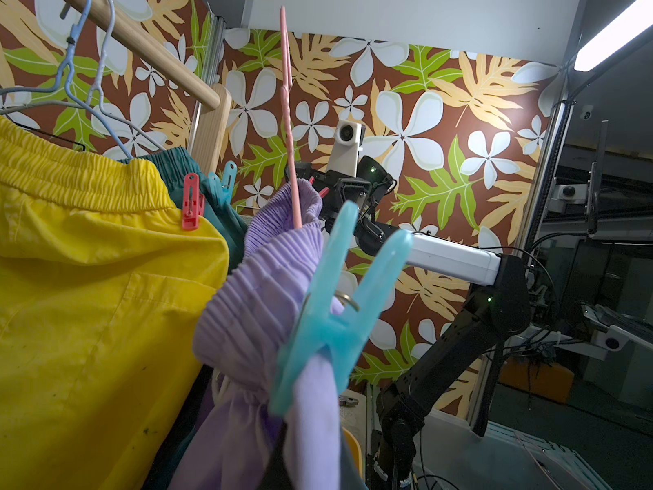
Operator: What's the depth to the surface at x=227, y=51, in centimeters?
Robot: roughly 89.2 cm
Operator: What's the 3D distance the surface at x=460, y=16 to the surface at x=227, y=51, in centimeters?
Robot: roughly 71.5 cm
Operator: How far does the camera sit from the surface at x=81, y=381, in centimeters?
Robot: roughly 19.7 cm
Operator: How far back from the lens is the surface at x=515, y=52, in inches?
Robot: roughly 30.3 in
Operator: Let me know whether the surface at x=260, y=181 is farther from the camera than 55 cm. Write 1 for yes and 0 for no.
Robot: 1
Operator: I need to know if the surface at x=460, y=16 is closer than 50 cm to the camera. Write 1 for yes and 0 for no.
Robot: 0
